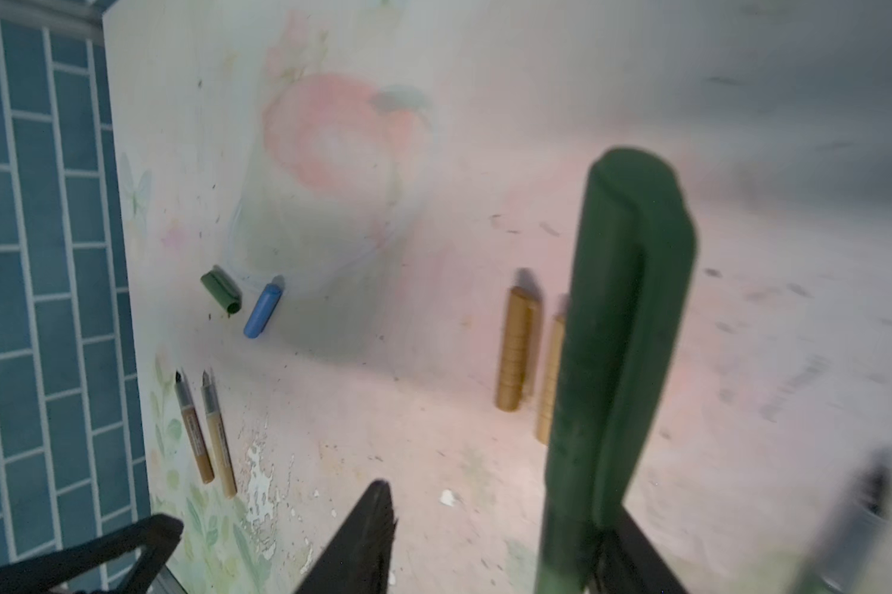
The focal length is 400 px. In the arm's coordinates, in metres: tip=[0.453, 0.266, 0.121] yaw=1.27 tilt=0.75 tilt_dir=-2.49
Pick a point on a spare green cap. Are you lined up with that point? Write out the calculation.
Spare green cap: at (221, 292)
Going straight down, the gripper lands at: (621, 378)
Gap right in the picture ≈ -0.362 m
Gap up in the picture ≈ 0.015 m
Picture right, in the arm's axes = (cos(yaw), sin(yaw)) = (cos(1.27), sin(1.27)) = (0.296, 0.955)
Picture up, in the arm's axes = (-sin(yaw), cos(yaw)) = (-0.955, 0.296)
Move = gap right × picture right + gap up × picture up = -0.362 × (0.296, 0.955) + 0.015 × (-0.955, 0.296) = (-0.121, -0.341) m
Goal = tip + move = (0.453, 0.266) + (-0.121, -0.341) = (0.332, -0.075) m
Distance to move = √((-0.121)² + (-0.341)²) = 0.362 m
Lined up (within 0.02 m)? 0.362 ≥ 0.02, so no
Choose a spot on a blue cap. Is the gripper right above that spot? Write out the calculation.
Blue cap: at (263, 310)
Going straight down, the gripper lands at: (621, 378)
Gap right in the picture ≈ -0.288 m
Gap up in the picture ≈ 0.005 m
Picture right, in the arm's axes = (cos(yaw), sin(yaw)) = (cos(1.27), sin(1.27)) = (0.296, 0.955)
Picture up, in the arm's axes = (-sin(yaw), cos(yaw)) = (-0.955, 0.296)
Move = gap right × picture right + gap up × picture up = -0.288 × (0.296, 0.955) + 0.005 × (-0.955, 0.296) = (-0.090, -0.274) m
Goal = tip + move = (0.453, 0.266) + (-0.090, -0.274) = (0.363, -0.008) m
Distance to move = √((-0.090)² + (-0.274)²) = 0.288 m
Lined up (within 0.02 m)? 0.288 ≥ 0.02, so no
